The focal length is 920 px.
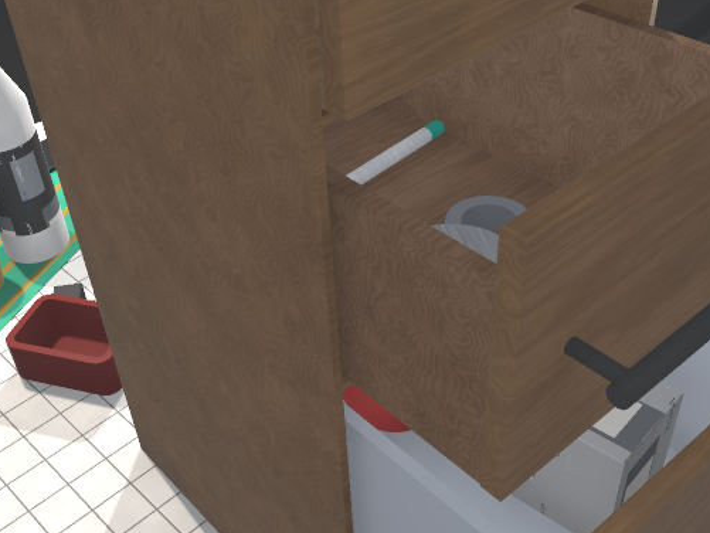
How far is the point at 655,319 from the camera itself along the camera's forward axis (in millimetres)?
420

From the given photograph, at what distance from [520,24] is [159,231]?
0.810 ft

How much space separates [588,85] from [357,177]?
0.487 feet

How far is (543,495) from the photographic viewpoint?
55.9 centimetres

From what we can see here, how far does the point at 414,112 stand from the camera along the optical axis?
65.2 centimetres

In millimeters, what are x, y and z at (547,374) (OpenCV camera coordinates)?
(77, 43, 369)

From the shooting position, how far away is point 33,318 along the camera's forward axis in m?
0.919

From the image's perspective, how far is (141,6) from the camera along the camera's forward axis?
1.397ft

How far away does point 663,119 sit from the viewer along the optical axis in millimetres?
497

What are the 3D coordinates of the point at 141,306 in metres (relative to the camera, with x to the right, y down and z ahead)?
(-0.150, 0.028, 0.635)

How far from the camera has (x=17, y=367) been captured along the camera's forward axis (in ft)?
2.952

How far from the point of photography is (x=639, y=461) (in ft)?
1.711
